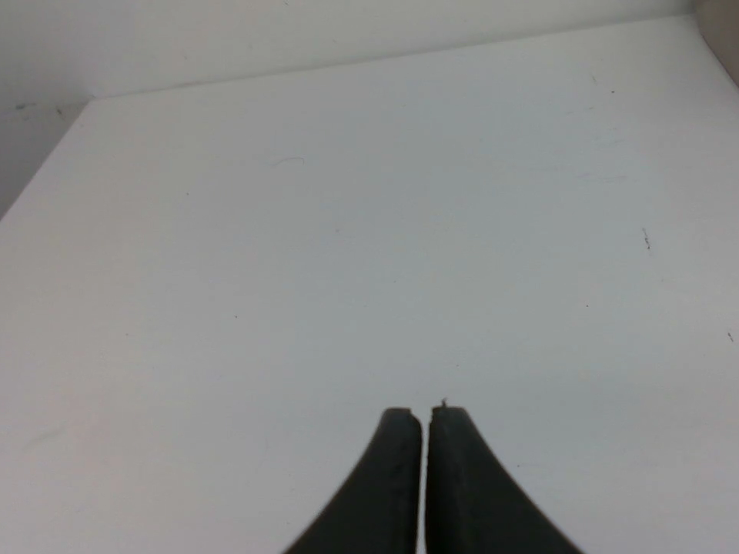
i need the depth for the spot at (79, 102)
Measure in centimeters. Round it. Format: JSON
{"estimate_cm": 60}
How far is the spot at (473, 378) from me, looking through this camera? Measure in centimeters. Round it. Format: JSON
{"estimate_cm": 29}
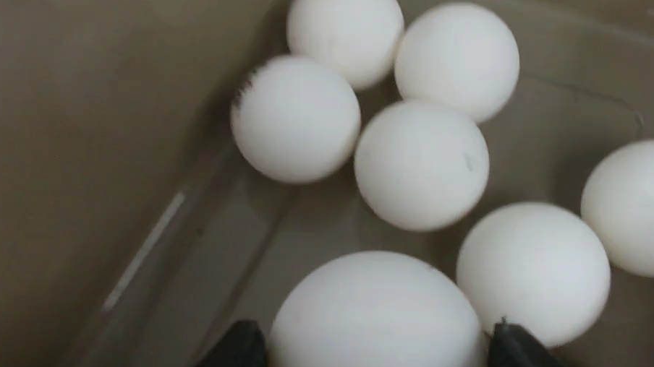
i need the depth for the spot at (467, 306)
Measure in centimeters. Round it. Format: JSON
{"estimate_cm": 11}
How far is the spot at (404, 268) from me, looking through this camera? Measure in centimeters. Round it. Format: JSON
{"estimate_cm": 12}
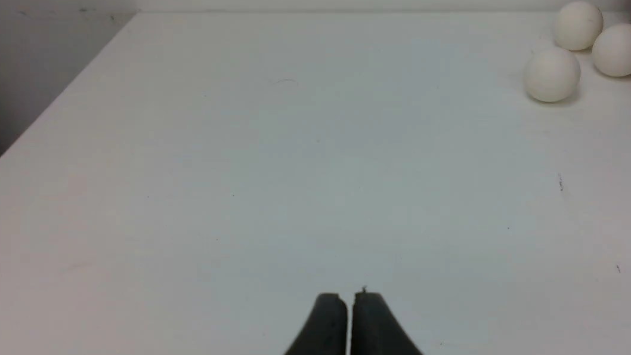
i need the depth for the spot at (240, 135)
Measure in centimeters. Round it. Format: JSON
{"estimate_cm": 39}
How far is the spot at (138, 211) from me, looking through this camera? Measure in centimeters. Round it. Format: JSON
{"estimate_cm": 34}
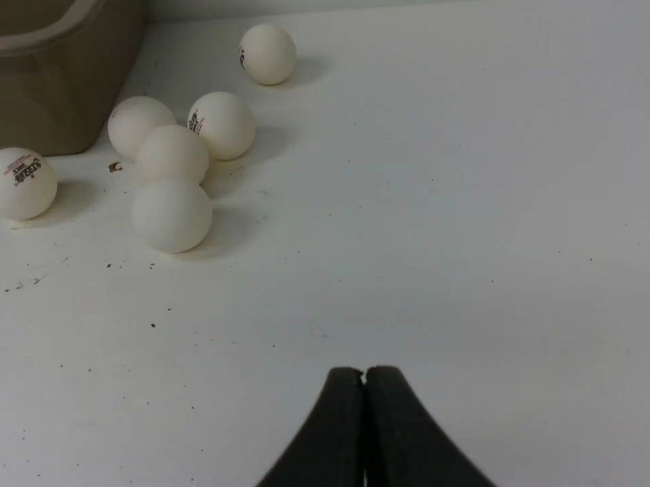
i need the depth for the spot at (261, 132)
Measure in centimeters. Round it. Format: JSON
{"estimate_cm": 41}
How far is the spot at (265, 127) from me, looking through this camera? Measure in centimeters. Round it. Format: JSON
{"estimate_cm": 41}
